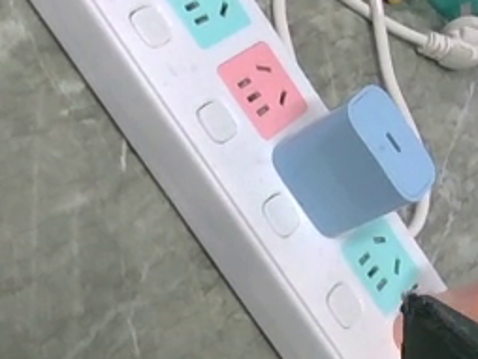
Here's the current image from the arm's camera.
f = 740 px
Is the blue adapter too big across to fit between gripper fingers set to 3 cm? Write 1 for yes and 0 for no.
1

Which way sideways should the blue adapter move so that it sits halfway across the photo horizontally?
left

